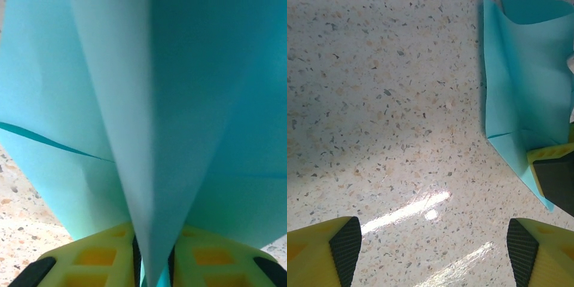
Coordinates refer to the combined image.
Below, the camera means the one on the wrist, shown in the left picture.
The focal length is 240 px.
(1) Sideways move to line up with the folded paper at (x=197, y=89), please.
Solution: Right by 12 millimeters
